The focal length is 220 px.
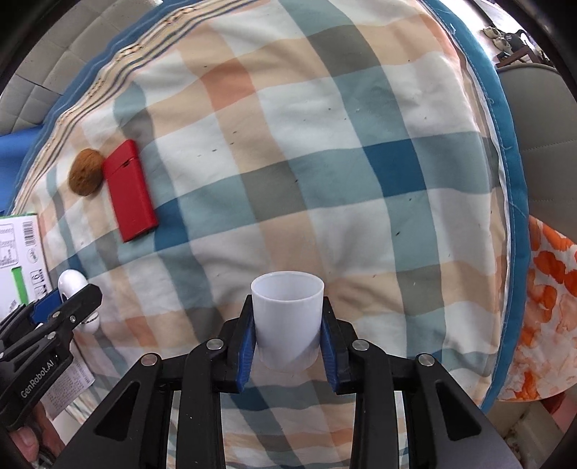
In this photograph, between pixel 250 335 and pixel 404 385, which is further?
pixel 250 335

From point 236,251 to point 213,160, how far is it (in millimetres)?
54

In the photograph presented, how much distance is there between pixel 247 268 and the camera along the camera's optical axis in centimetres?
12.4

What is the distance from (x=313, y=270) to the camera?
0.121 m

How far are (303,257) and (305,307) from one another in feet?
0.136

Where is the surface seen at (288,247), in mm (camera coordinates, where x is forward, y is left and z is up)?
(120, -1, -1)

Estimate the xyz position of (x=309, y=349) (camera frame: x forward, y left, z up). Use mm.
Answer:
(90, -10, -46)

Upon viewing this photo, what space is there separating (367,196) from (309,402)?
5.73 inches

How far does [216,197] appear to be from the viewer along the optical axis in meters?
0.118

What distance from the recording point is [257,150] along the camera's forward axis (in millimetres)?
113

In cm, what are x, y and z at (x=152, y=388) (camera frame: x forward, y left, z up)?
(4.8, 4.1, -4.4)

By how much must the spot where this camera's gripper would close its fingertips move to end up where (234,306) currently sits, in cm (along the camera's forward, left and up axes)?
(0.1, 3.2, -0.1)

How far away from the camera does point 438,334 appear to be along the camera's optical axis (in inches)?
4.49

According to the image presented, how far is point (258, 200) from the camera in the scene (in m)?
0.117

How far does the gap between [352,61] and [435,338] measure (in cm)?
18.3

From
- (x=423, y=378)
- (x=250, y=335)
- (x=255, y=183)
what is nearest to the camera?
(x=423, y=378)

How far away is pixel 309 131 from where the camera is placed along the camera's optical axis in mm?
108

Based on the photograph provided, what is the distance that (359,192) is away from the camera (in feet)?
0.362

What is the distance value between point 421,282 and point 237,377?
0.112 meters

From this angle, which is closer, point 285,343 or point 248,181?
point 285,343

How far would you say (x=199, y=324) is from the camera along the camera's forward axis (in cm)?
13.4

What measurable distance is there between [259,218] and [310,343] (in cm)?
6.9

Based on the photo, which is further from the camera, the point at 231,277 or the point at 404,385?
the point at 231,277

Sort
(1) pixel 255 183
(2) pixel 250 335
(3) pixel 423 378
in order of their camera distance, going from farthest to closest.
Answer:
1. (1) pixel 255 183
2. (2) pixel 250 335
3. (3) pixel 423 378

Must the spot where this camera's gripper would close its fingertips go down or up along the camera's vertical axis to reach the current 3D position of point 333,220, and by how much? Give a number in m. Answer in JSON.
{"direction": "up", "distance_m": 0.049}

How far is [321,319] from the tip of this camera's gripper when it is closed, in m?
0.039

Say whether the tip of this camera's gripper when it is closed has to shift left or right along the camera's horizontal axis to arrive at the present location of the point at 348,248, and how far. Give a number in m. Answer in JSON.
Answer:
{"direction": "right", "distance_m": 0.033}
